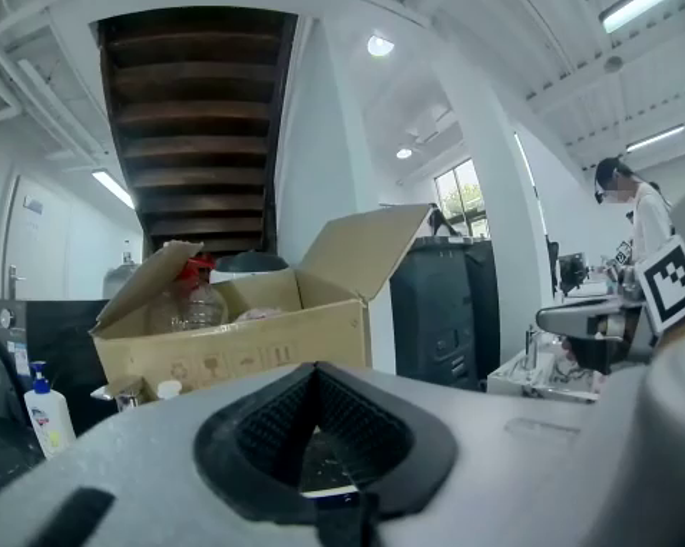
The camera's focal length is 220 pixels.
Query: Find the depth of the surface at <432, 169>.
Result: 5.930 m
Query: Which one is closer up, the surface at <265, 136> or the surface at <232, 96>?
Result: The surface at <232, 96>
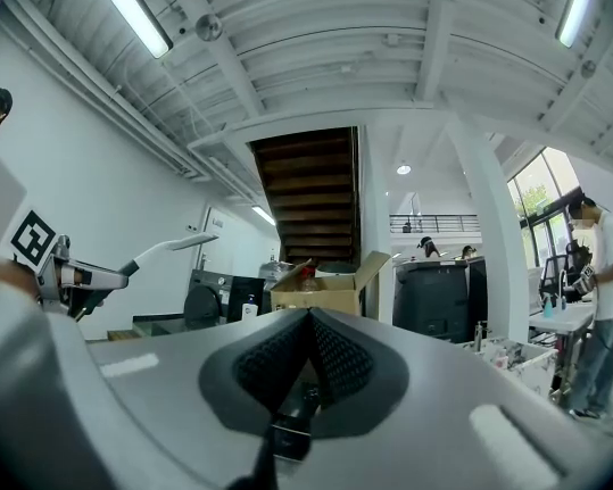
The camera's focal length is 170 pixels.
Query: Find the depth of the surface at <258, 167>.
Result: 2.058 m
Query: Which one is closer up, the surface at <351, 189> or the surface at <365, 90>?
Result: The surface at <365, 90>
